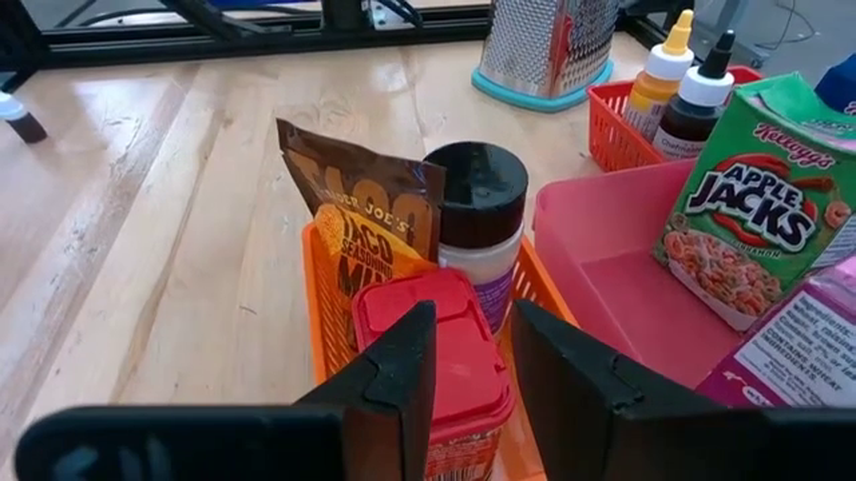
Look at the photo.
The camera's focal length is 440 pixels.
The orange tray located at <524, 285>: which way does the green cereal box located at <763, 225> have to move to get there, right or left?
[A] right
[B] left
B
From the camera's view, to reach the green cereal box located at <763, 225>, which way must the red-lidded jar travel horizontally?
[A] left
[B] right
B
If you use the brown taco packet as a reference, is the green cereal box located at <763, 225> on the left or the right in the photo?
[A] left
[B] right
B
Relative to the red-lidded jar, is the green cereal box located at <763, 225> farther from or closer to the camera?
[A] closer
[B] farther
B
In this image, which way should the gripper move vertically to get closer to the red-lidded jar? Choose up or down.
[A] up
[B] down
B
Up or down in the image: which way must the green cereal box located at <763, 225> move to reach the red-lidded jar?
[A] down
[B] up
A
